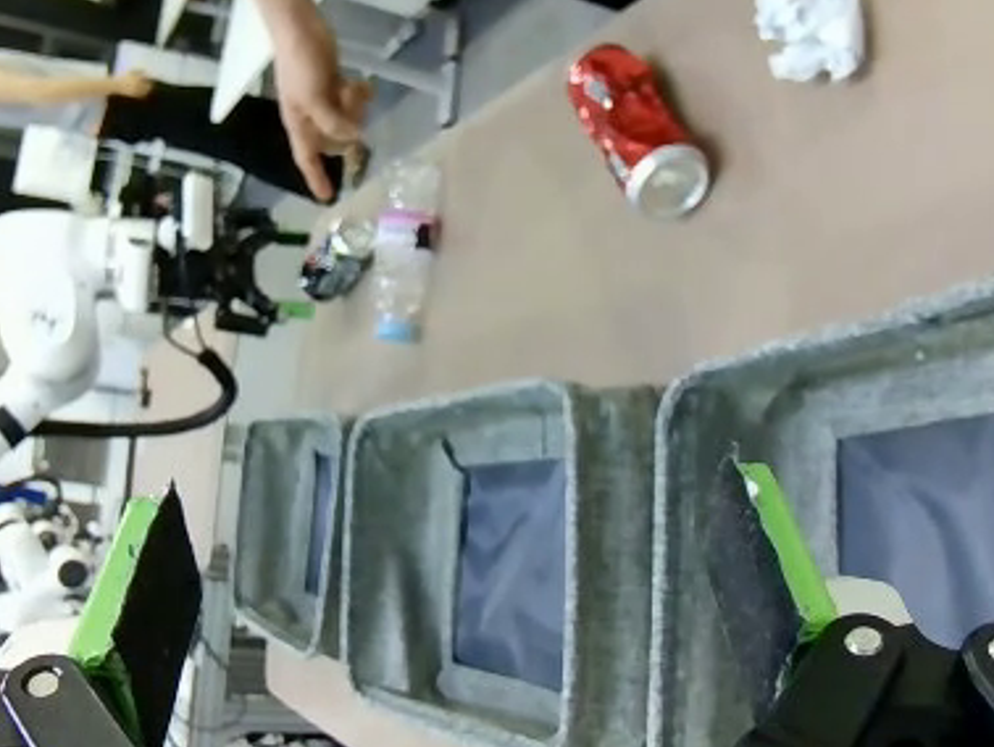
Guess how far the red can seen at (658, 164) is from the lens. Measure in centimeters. Close to 52.7 centimeters.
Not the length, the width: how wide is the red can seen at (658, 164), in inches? Approximately 2.0 inches.
